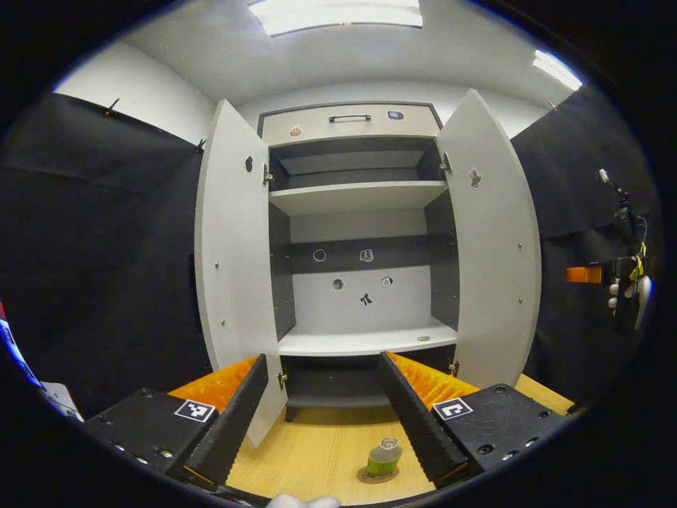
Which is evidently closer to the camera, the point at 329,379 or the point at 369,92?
the point at 329,379

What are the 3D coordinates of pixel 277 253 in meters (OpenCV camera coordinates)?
(-0.172, -0.001, 0.618)

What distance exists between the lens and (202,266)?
0.267m

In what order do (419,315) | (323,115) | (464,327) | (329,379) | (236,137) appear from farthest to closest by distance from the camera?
1. (419,315)
2. (329,379)
3. (323,115)
4. (464,327)
5. (236,137)

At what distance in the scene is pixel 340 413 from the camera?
22.31 inches

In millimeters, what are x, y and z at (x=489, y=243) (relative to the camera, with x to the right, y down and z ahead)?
(285, -24, 358)

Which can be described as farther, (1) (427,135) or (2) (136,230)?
(2) (136,230)

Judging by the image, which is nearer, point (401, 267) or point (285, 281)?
point (285, 281)

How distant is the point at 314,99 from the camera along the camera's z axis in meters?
1.500

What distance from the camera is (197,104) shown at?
1.235 meters

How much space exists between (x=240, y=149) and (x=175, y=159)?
33.20 inches

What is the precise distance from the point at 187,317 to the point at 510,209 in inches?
49.81

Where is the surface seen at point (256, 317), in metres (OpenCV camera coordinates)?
(-0.163, 0.144, 0.415)

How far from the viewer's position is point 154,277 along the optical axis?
29.42 inches

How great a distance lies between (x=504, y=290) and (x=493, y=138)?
29.4cm

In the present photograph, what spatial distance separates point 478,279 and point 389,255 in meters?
0.387

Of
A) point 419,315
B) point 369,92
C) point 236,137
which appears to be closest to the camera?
point 236,137

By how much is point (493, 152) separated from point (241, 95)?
7.292 ft

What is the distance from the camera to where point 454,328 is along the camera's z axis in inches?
20.89

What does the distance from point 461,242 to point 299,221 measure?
1.767 ft

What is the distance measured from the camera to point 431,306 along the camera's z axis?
0.731m

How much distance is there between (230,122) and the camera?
0.330 meters

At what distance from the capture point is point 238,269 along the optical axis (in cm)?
36.7
